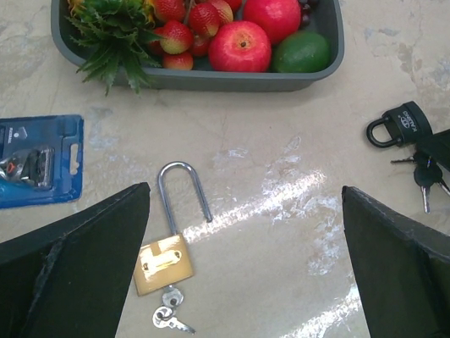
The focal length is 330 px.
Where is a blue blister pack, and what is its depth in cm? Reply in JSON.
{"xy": [34, 152], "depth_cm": 35.4}
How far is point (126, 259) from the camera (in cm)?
12.1
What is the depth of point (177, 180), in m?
0.383
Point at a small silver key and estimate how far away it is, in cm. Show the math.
Location: (171, 298)
Edges: (162, 293), (183, 300)
Span in pixels = sqrt((183 - 162)^2 + (300 - 293)^2) = 22 px
Actual span: about 2.1 cm
Depth = focal length * actual span / span in pixels = 330 * 2.1 / 22 = 31.5 cm
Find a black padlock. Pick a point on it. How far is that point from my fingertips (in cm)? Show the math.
Where the fingertips would meet: at (244, 192), depth: about 14.8 cm
Black padlock: at (406, 123), depth: about 45.1 cm
Ahead = object depth - fingertip depth = 45.1 - 14.8 = 30.3 cm
Right of the fingertips: about 20.5 cm
Down from the fingertips: about -4.5 cm
Distance = sqrt(ahead^2 + right^2 + down^2) = sqrt(30.3^2 + 20.5^2 + (-4.5)^2) = 36.9 cm
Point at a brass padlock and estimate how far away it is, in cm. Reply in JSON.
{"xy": [164, 262], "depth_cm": 33.6}
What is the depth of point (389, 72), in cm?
51.5
